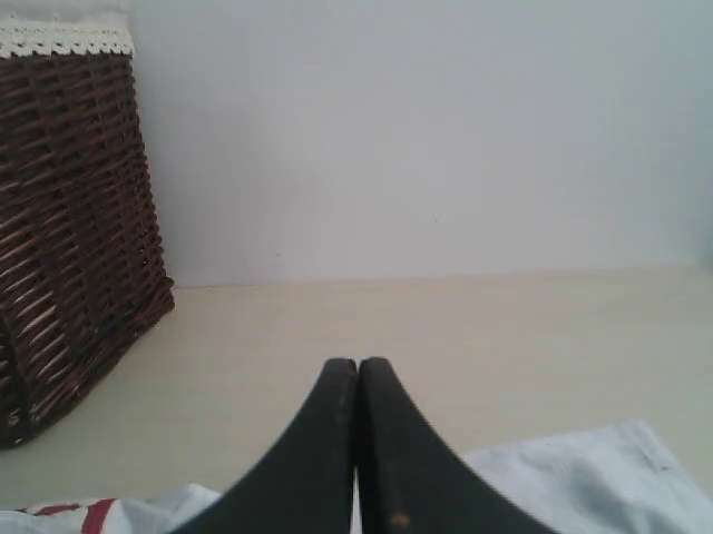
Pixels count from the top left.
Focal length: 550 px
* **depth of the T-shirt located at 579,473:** 0.403 m
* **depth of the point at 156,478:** 0.424 m
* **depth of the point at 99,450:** 0.460 m
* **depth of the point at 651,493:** 0.383 m
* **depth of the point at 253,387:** 0.528 m
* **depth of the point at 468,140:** 0.658 m
